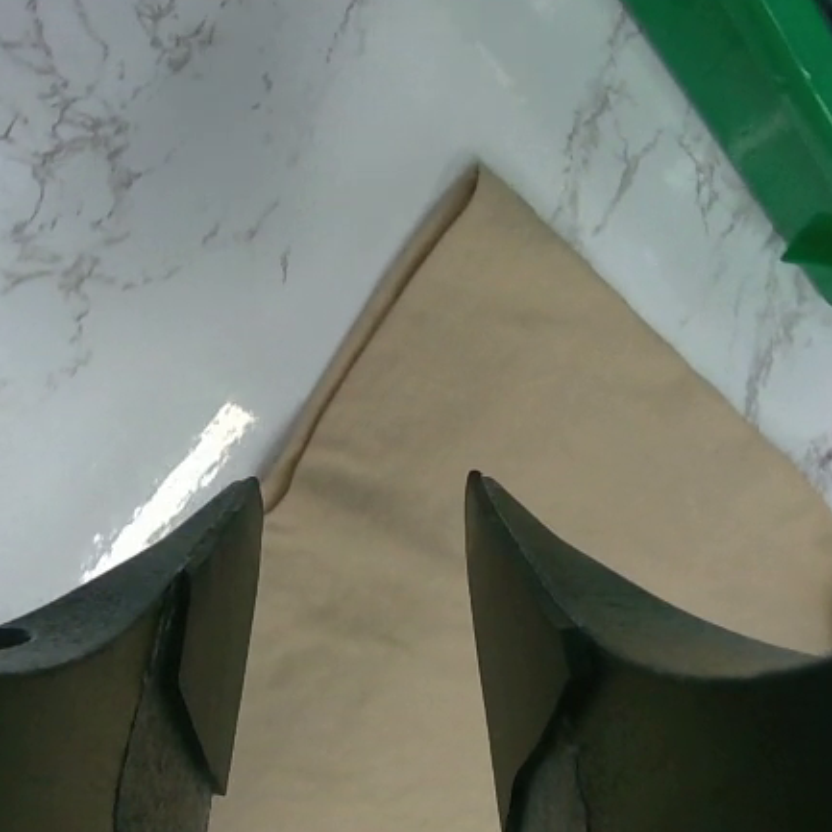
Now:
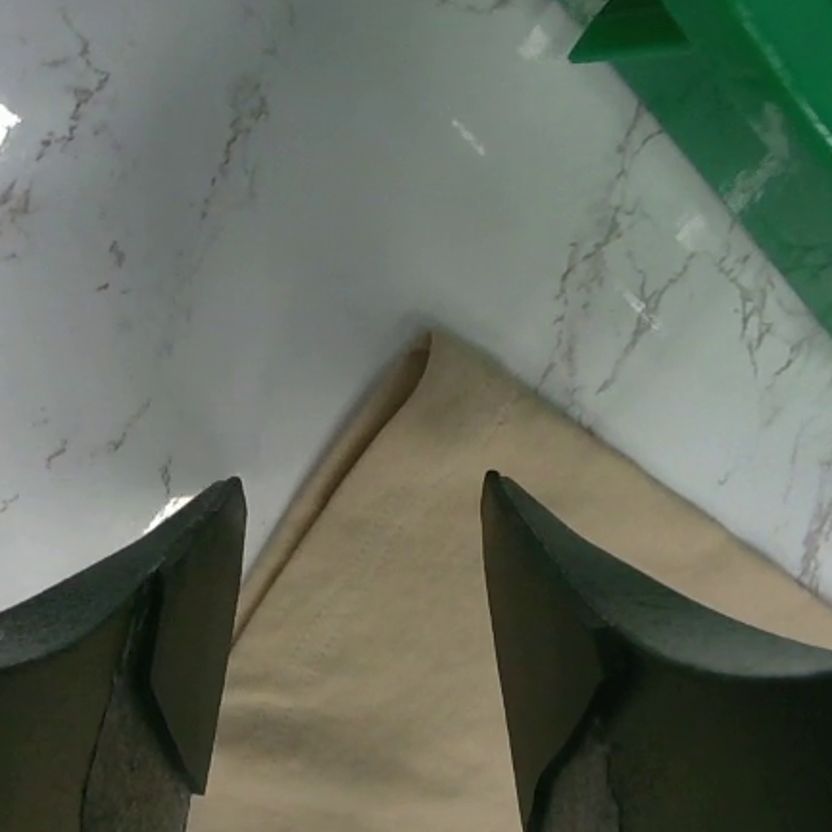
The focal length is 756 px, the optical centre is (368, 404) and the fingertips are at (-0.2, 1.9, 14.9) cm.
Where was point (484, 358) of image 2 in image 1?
[514, 193]
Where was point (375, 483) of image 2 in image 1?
[434, 283]
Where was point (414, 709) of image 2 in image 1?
[451, 494]
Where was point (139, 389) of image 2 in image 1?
[271, 191]
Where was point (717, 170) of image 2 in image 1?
[679, 67]
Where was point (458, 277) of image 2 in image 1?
[497, 127]
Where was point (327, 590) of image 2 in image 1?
[394, 372]
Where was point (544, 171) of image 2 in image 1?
[558, 53]
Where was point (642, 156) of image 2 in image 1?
[626, 49]
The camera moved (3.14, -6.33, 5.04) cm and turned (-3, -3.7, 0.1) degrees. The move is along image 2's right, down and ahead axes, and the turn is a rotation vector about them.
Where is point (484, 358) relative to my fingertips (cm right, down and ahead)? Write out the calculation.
Same point in image 1: (514, 193)
Lens distortion: small
With the camera's turn undone = (514, 193) rotated by (3, 3.7, -0.1) degrees = (568, 146)
Disparity in y = 146 − 358 = -212 px
Pixels from centre = 146 − 404 = -258 px
Depth = (focal length × move down − pixels from centre × move ahead) ÷ disparity = (756 × (-6.33) − (-258) × 5.04) ÷ (-212) = (-4785.48 − (-1300.32)) ÷ (-212) = -3485.16 ÷ (-212) = 16.4 cm
Right of the camera = (x − centre x) × depth ÷ focal length = (484 − 368) × 16.4 ÷ 756 = 2.5 cm
Down from the camera = (y − centre y) × depth ÷ focal length = (358 − 404) × 16.4 ÷ 756 = -1.0 cm
From the fingertips = (right, down, depth) − fingertips = (2.5, -1.0, 16.4) − (-0.2, 1.9, 14.9) = (2.7, -2.9, 1.5) cm
Between the fingers? no
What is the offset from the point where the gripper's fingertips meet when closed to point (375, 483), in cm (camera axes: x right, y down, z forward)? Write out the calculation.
Same point in image 1: (434, 283)
Lens distortion: small
With the camera's turn undone = (434, 283) rotated by (3, 3.7, -0.1) degrees = (484, 241)
Disparity in y = 241 − 483 = -242 px
Pixels from centre = 241 − 404 = -163 px
Depth = (focal length × move down − pixels from centre × move ahead) ÷ disparity = (756 × (-6.33) − (-163) × 5.04) ÷ (-242) = (-4785.48 − (-821.52)) ÷ (-242) = -3963.96 ÷ (-242) = 16.4 cm
Right of the camera = (x − centre x) × depth ÷ focal length = (375 − 368) × 16.4 ÷ 756 = 0.2 cm
Down from the camera = (y − centre y) × depth ÷ focal length = (483 − 404) × 16.4 ÷ 756 = 1.7 cm
From the fingertips = (right, down, depth) − fingertips = (0.2, 1.7, 16.4) − (-0.2, 1.9, 14.9) = (0.4, -0.2, 1.5) cm
Between the fingers? maybe
